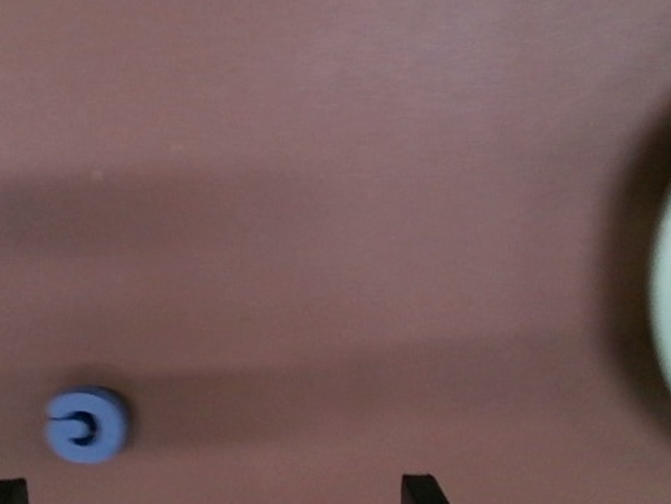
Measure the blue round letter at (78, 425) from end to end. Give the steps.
True size: about 3.3 cm
Edges: (47, 425), (128, 425)
Size in pixels = 128 - 47 = 81 px
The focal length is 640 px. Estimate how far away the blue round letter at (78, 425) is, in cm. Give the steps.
Distance from the camera = focal length * true size / size in pixels = 640 * 3.3 / 81 = 26.1 cm
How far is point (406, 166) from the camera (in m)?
0.245
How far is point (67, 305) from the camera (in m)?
0.256
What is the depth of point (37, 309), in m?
0.257
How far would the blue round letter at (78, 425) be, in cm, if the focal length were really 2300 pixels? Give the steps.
Distance from the camera = focal length * true size / size in pixels = 2300 * 3.3 / 81 = 93.7 cm
